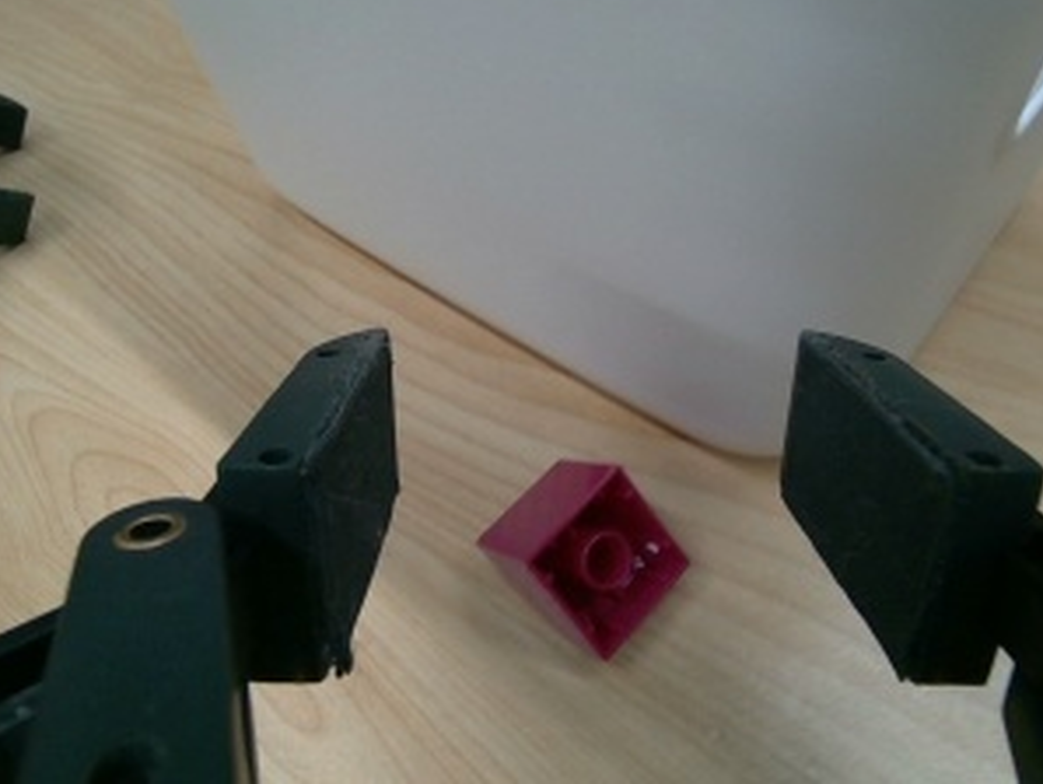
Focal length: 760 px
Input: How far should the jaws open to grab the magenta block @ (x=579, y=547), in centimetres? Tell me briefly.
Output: roughly 4.0 cm
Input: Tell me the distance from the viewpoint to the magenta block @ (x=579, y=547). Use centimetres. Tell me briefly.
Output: 17.1 cm, roughly.
